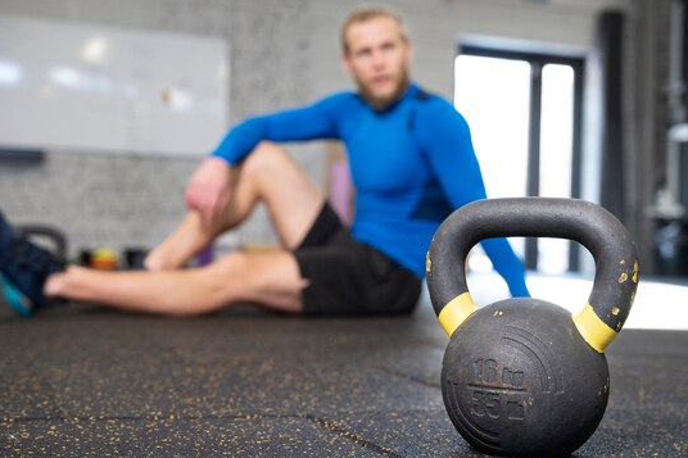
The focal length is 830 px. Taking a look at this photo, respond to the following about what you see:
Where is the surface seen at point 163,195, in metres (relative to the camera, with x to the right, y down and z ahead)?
(-1.22, -0.22, 5.63)

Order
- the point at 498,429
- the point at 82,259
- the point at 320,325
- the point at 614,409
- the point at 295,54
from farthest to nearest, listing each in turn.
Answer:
1. the point at 295,54
2. the point at 82,259
3. the point at 320,325
4. the point at 614,409
5. the point at 498,429

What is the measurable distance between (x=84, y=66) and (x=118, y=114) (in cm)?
37

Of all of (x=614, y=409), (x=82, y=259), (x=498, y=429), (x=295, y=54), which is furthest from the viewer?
(x=295, y=54)

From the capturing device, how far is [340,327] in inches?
79.5

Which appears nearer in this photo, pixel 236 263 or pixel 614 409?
pixel 614 409

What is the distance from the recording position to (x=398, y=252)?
2.11m

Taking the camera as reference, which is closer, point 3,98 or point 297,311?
point 297,311

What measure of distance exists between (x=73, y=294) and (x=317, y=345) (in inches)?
29.0

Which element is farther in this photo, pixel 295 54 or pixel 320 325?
pixel 295 54

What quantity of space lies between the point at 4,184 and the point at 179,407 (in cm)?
474

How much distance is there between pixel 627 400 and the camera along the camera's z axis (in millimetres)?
1147

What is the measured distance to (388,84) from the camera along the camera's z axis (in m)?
1.97

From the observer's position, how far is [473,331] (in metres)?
0.77

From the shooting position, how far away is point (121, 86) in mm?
5516

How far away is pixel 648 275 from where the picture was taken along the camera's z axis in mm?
6309

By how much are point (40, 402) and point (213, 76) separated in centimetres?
492

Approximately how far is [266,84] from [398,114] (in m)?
4.04

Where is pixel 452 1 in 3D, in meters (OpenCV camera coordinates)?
(0.83, -1.75, 6.44)

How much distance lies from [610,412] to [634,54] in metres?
6.54

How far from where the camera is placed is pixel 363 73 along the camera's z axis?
1991 millimetres

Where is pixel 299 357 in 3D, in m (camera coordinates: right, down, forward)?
(-0.08, 0.23, 1.51)

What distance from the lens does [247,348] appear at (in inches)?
64.3
